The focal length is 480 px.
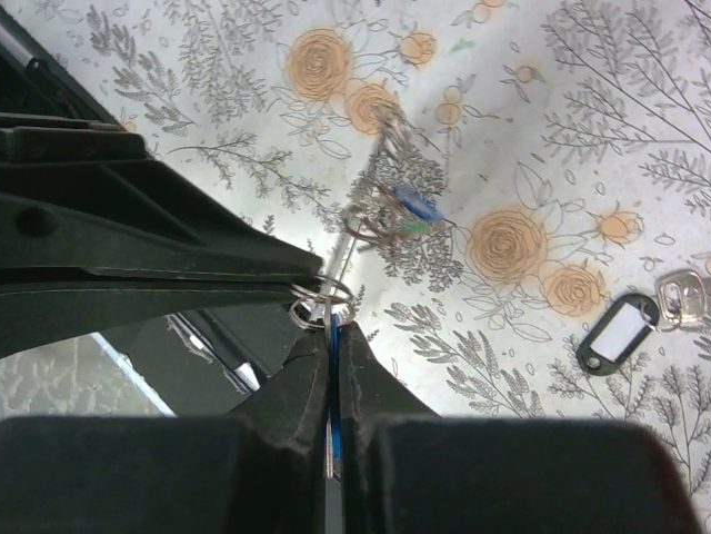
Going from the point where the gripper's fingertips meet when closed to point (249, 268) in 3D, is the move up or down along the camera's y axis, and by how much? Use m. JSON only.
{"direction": "up", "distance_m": 0.020}

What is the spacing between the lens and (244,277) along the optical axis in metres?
0.14

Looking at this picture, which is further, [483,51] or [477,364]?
[477,364]

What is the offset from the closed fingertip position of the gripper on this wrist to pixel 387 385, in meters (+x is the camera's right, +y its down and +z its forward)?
(0.013, 0.003, -0.055)

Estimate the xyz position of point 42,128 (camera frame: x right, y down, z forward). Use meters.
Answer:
(-0.093, -0.041, 0.138)

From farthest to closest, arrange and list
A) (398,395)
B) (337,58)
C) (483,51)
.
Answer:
1. (337,58)
2. (483,51)
3. (398,395)

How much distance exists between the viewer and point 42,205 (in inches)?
4.60

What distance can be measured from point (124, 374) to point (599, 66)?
355mm

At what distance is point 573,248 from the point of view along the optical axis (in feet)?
0.83

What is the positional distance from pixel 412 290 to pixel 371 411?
0.666ft

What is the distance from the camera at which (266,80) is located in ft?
0.94

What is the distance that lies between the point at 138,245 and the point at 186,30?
224 mm

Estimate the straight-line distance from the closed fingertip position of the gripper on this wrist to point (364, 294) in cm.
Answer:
14.1

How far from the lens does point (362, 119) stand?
0.901 feet

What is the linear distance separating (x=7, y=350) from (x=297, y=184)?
192 mm

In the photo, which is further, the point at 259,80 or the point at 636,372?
the point at 259,80

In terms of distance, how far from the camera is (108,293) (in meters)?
0.13

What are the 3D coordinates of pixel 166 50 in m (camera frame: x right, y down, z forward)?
(-0.121, -0.138, 0.302)

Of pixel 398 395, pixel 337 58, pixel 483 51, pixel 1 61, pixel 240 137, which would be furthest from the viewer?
pixel 1 61

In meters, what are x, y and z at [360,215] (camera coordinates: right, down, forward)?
(0.003, -0.030, 0.283)

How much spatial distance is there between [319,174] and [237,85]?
2.99 inches

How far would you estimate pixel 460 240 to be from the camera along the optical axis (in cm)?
26.9

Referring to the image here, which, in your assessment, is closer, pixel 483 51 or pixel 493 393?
pixel 483 51

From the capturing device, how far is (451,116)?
0.858 feet

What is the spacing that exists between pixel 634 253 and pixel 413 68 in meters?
0.15

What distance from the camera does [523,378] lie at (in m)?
0.27

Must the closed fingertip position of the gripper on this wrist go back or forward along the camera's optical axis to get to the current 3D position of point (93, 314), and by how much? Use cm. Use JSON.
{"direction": "back", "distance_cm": 1.9}
